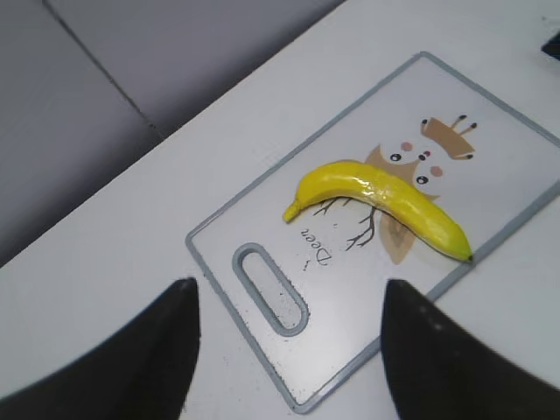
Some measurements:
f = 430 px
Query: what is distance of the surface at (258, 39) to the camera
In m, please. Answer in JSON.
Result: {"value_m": 0.591}
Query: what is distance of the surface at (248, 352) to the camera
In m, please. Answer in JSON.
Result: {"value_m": 0.428}
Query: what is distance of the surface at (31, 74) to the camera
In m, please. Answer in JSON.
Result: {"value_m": 0.457}
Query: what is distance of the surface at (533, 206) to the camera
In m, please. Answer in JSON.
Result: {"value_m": 0.401}
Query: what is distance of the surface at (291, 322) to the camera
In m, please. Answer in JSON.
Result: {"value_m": 0.425}
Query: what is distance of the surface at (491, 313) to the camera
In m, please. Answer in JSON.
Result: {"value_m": 0.379}
